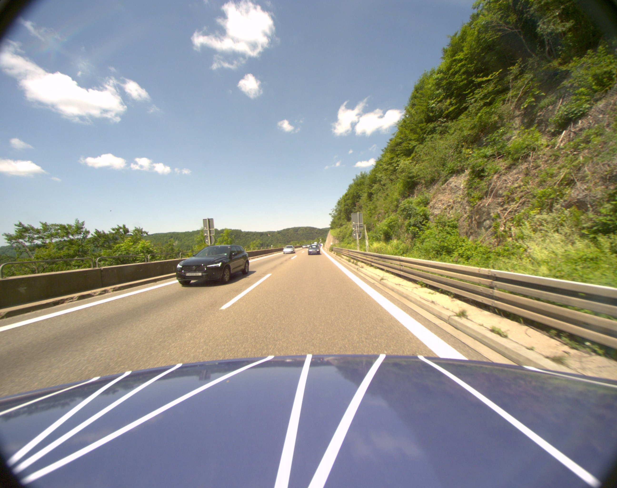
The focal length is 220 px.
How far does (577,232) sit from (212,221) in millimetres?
18541

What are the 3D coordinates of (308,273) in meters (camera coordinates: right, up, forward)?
(-0.06, -1.48, 11.95)

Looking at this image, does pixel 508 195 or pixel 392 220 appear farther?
pixel 392 220

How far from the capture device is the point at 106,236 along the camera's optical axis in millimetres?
14802

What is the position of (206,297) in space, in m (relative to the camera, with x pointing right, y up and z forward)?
(-3.43, -1.70, 7.21)

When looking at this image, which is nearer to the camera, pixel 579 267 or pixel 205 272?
pixel 579 267

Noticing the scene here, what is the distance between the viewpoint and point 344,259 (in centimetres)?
1930

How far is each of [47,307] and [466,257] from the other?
42.8ft

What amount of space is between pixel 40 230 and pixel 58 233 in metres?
1.77

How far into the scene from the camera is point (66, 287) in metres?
6.84

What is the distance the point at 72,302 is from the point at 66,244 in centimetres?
1167

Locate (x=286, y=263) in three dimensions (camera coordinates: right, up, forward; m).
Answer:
(-1.96, -1.47, 18.27)

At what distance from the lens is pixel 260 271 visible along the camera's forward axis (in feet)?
45.5

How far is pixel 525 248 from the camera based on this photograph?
6.64 metres

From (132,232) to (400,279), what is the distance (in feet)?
60.8

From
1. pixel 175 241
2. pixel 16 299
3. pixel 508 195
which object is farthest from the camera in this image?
pixel 175 241

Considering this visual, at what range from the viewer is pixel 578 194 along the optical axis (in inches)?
227

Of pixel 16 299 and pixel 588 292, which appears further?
pixel 16 299

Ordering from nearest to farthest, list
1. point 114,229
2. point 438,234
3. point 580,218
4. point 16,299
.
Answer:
point 580,218 < point 16,299 < point 438,234 < point 114,229

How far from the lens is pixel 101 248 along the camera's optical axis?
52.8 feet

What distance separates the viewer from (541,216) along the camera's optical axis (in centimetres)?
684

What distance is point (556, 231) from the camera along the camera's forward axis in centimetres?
610

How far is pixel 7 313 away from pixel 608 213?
45.4 feet
